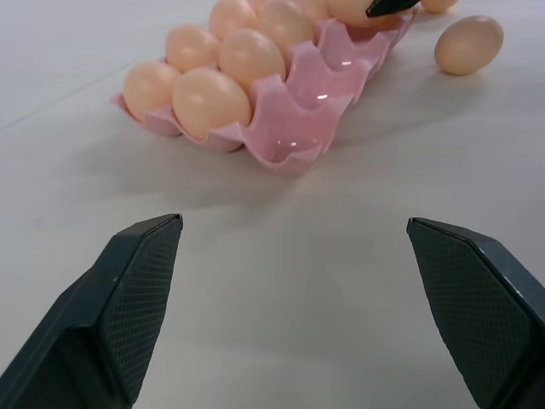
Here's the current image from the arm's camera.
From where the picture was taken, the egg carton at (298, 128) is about 15.7 centimeters away.
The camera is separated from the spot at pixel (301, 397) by 9.1 centimeters.
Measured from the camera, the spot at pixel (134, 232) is 7.8 centimeters away.
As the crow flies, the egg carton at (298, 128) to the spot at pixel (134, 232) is 10.0 centimeters.
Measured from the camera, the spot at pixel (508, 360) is 6.1 centimeters away.
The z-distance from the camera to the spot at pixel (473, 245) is 7.2 centimeters.
